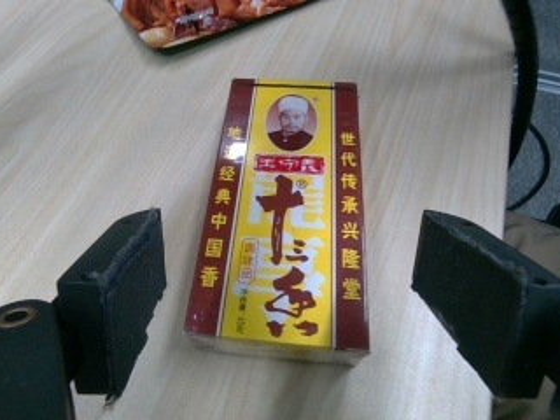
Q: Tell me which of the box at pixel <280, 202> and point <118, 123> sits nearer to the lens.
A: the box at pixel <280, 202>
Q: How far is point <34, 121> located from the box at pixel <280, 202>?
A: approximately 15 cm
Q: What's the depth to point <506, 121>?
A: approximately 20 cm
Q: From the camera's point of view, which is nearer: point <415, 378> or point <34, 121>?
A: point <415, 378>
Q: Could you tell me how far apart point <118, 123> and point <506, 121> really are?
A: approximately 20 cm
